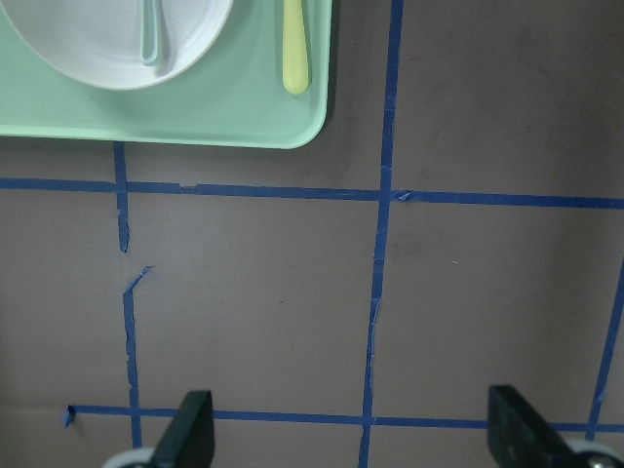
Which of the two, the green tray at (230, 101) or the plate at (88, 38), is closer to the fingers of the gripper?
green tray
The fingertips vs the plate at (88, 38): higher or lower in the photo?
lower
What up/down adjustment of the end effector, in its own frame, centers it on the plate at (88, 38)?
up: 0.201 m
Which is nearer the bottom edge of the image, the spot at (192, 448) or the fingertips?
the spot at (192, 448)
